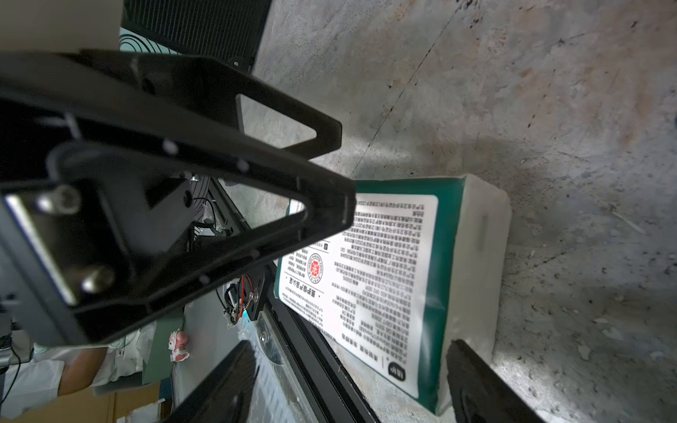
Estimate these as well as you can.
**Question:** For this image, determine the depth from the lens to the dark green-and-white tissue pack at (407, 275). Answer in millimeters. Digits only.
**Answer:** 116

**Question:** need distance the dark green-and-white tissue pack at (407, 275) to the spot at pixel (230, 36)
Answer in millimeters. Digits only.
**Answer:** 480

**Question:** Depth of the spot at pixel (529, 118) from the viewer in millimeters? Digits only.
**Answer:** 133

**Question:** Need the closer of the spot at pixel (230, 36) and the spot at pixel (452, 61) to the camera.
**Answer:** spot at pixel (452, 61)

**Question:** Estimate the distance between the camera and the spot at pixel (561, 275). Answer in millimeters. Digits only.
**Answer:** 116

